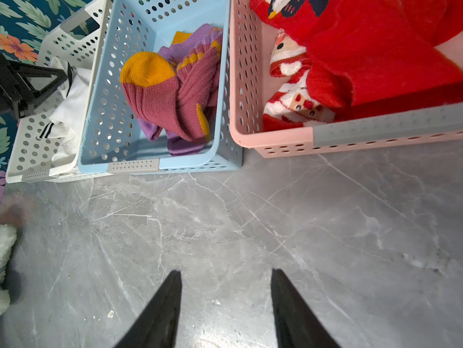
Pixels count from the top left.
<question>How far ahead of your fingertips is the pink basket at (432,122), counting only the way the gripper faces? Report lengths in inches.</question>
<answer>2.0 in</answer>
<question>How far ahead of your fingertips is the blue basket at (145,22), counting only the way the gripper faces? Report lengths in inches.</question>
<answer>14.4 in</answer>
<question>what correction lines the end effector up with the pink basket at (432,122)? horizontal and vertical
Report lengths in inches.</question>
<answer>4.8 in right, 2.4 in up</answer>
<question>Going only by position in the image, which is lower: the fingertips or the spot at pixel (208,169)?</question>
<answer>the fingertips</answer>
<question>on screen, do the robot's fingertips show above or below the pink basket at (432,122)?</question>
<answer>below</answer>
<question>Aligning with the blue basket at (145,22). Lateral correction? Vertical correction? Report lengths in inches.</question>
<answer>5.6 in left, 6.0 in up</answer>
